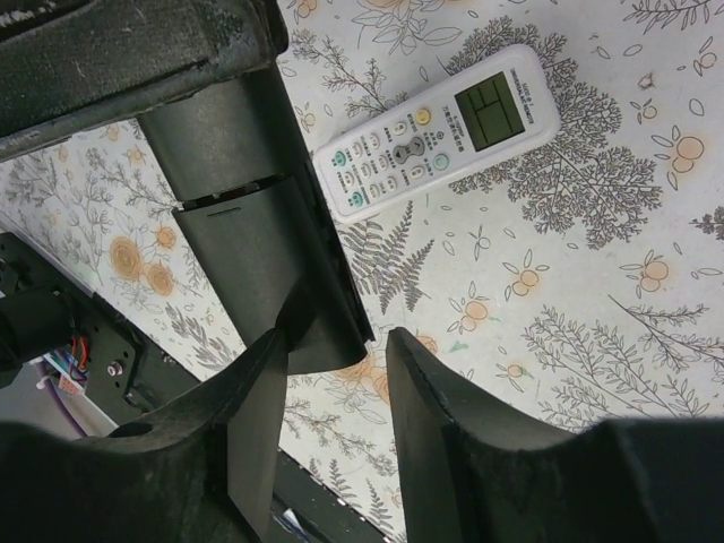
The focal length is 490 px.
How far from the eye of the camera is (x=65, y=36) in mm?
101

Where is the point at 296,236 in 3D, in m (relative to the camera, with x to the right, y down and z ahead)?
(-0.018, -0.009, 0.131)

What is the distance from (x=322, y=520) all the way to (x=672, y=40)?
1.287 ft

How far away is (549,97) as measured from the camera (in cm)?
23.3

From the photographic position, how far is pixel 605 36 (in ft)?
0.77

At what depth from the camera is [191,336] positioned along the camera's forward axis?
403 millimetres

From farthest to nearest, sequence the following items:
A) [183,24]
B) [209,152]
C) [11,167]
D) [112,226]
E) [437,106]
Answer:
[11,167] > [112,226] > [437,106] > [209,152] > [183,24]

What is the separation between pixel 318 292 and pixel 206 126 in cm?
5.3

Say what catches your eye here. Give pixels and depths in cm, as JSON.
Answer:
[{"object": "black remote", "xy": [240, 225], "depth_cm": 13.0}]

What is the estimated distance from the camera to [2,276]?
1.569 ft

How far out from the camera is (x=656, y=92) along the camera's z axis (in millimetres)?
233

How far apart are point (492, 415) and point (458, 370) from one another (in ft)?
0.78

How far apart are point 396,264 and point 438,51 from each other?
0.405 ft

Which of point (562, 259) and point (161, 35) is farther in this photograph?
point (562, 259)

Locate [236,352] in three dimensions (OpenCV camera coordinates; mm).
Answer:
(-100, 65, 387)

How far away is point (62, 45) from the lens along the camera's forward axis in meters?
0.10

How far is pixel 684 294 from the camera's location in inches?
9.84

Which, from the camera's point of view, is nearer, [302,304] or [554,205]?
[302,304]
